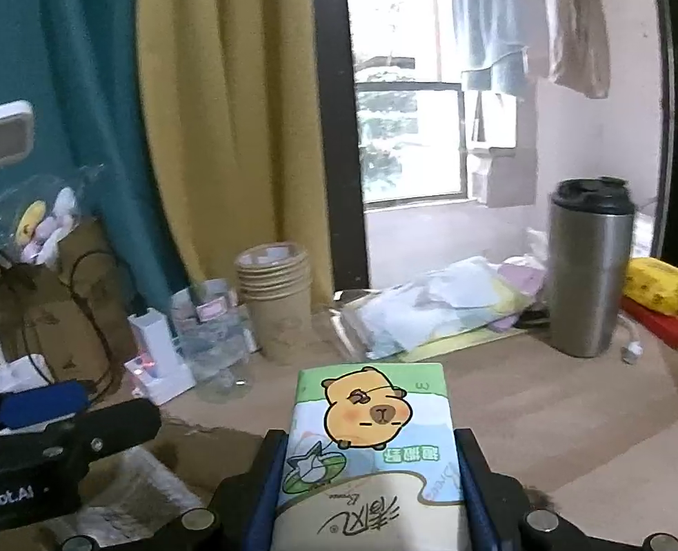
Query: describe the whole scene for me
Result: a gripper is holding a pack with a cartoon capybara on it over a cluttered wooden table. behind it are stacked cups, a clear plastic container, some plastic packaging and a silver tumbler with a black lid. teal and mustard curtains hang on the left, and a bright window with clothes hanging near it is in the back.
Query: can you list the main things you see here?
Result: tissue pack, stacked cups, metal tumbler, curtains, window, plastic bags, paper bag
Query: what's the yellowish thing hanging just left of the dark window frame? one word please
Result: curtain
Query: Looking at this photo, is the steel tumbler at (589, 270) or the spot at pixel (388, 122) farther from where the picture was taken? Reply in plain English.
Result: Given the steel tumbler at (589, 270) and the spot at pixel (388, 122), the farther one from the lens is the spot at pixel (388, 122).
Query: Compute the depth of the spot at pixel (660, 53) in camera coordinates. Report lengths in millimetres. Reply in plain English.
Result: The z-distance from the camera to the spot at pixel (660, 53) is 715 millimetres.
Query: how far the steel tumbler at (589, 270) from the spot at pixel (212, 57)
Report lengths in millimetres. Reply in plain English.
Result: In the real scene, the steel tumbler at (589, 270) and the spot at pixel (212, 57) are separated by 414 millimetres, point to point.
